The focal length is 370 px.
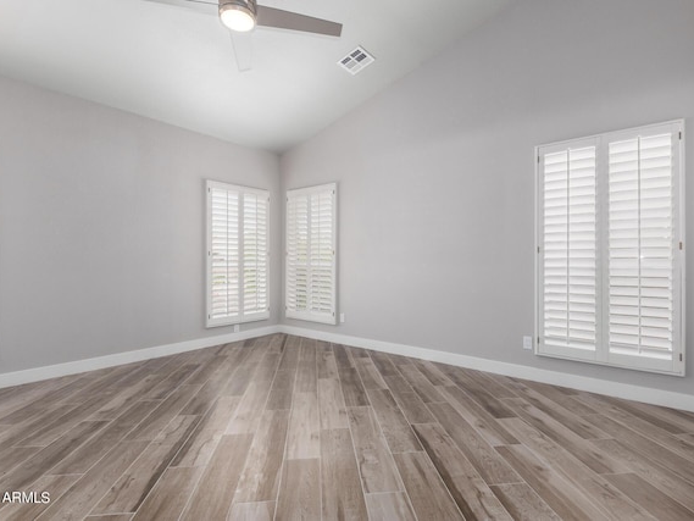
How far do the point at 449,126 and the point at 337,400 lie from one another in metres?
3.00

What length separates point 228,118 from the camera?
175 inches

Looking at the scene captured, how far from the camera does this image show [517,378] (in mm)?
3375

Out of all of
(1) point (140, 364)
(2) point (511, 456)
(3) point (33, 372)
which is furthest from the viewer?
(1) point (140, 364)

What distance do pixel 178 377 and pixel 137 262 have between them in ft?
4.65

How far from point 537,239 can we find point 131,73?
13.1 ft

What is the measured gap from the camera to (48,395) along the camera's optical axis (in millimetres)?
2991

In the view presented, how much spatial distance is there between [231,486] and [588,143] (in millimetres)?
3523

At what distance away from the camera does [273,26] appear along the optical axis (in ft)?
7.55

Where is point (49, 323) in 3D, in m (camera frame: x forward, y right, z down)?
(3.44, -2.73, 0.58)

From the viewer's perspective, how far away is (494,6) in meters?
3.51

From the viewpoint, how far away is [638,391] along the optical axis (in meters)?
2.81

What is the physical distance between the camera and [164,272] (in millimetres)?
4299

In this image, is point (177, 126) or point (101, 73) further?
point (177, 126)

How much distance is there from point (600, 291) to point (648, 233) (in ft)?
1.79

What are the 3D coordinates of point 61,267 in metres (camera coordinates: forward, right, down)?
(3.51, -2.67, 0.07)

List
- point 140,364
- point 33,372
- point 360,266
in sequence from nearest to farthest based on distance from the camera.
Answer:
1. point 33,372
2. point 140,364
3. point 360,266

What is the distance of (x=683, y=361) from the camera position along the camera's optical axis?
261cm

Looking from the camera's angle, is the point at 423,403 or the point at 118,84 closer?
the point at 423,403

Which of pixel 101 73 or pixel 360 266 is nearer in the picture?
pixel 101 73

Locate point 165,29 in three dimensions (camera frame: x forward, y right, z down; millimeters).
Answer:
(2999, -1462, -1859)

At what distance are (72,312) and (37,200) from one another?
3.52 ft

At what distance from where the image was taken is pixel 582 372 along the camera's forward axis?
3.07 meters
